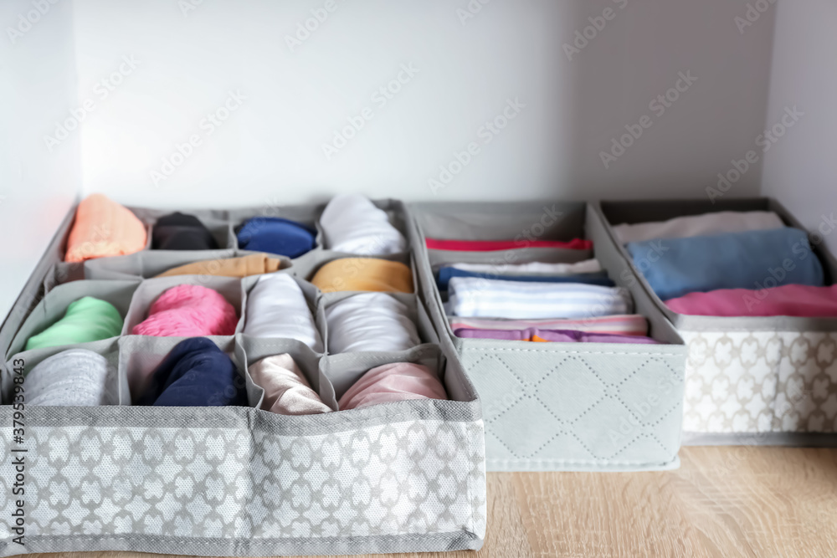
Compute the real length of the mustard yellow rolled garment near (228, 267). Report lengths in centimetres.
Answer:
10.6
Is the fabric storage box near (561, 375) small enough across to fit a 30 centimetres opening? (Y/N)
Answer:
Y.
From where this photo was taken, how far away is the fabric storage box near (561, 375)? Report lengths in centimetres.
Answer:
93.5
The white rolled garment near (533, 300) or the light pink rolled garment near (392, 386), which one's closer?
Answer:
light pink rolled garment
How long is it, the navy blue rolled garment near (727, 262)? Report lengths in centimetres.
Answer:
15.6
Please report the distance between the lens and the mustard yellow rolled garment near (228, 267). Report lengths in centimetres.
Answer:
109.0
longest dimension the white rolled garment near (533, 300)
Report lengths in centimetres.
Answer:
15.3
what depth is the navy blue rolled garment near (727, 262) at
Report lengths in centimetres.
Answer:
108.2
